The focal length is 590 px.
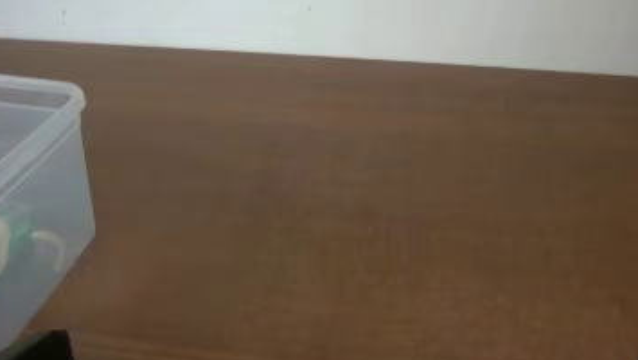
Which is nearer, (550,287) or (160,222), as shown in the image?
(550,287)

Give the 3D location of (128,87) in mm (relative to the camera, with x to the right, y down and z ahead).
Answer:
(-179, -88, 555)

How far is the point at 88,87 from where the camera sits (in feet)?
1.82

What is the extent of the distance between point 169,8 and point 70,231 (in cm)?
34.0

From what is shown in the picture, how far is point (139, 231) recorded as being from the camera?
0.39 m

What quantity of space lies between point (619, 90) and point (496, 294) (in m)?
0.33

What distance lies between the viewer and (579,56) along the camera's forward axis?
0.58 meters

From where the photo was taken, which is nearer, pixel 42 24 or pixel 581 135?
pixel 581 135

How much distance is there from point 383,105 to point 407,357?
278 mm

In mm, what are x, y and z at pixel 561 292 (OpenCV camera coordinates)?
(143, 66, 339)

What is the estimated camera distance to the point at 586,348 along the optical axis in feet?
1.00

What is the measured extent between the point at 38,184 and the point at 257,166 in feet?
0.57

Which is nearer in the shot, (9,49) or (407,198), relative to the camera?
(407,198)

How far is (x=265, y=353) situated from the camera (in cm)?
30.6

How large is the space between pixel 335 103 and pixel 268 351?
10.90 inches

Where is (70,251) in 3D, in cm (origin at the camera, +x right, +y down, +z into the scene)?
(-14.6, 4.1, 35.4)

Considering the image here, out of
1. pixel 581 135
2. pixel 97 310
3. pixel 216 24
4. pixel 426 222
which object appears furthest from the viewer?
pixel 216 24

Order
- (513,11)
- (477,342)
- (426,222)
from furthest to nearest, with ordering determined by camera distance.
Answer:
(513,11) > (426,222) > (477,342)

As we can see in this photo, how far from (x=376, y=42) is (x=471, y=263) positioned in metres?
0.31

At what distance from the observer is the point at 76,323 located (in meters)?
0.32

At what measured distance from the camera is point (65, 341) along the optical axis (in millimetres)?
98

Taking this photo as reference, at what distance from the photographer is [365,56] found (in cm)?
61.4

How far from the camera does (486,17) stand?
0.57 metres
